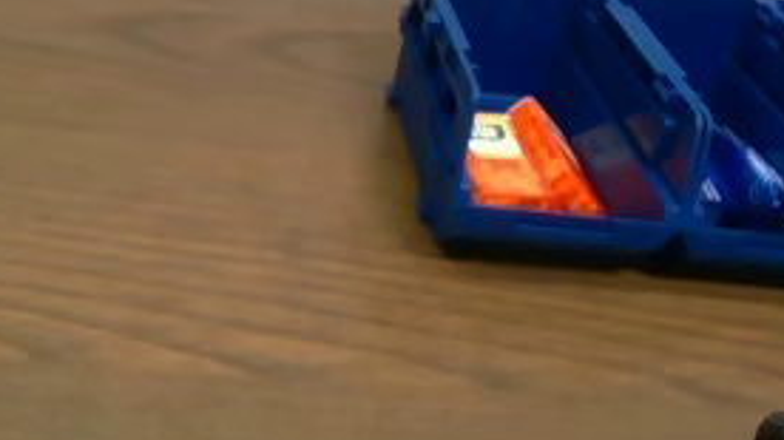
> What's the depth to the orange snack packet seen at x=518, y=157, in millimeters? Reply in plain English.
As far as I can tell, the orange snack packet seen at x=518, y=157 is 430 millimeters from the camera.
